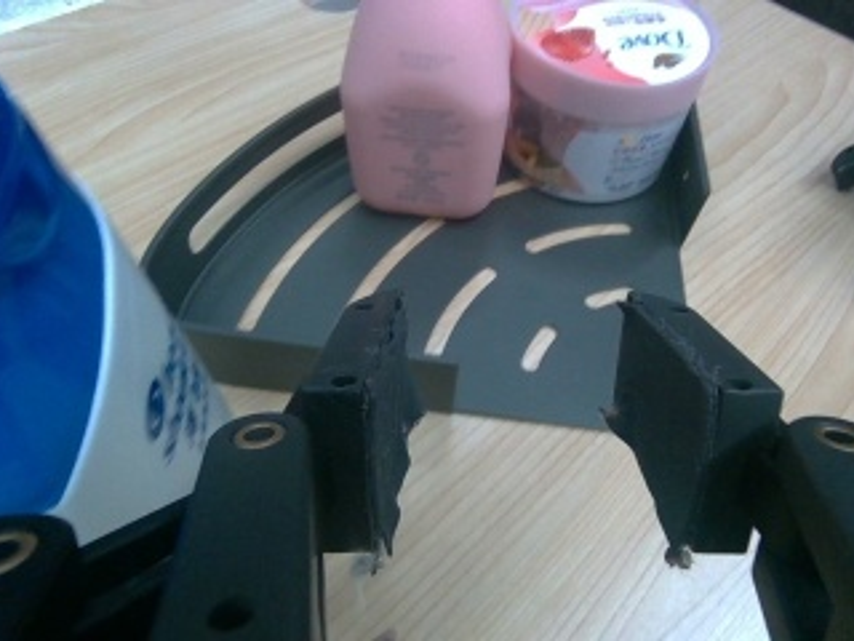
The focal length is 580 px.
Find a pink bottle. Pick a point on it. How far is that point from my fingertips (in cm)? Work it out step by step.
Where the fingertips would meet: pixel (511, 359), depth ≈ 11.4 cm
Pink bottle: pixel (425, 86), depth ≈ 22.1 cm
Ahead = object depth − fingertip depth = 22.1 − 11.4 = 10.7 cm
Right of the fingertips ≈ -2.4 cm
Down from the fingertips ≈ -9.7 cm
Distance = √(ahead² + right² + down²) = √(10.7² + (-2.4)² + (-9.7)²) = 14.6 cm
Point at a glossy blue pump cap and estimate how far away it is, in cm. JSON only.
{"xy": [1, 255], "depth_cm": 7.1}
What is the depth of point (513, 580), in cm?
19.8
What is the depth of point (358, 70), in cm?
22.4
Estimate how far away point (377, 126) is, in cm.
23.7
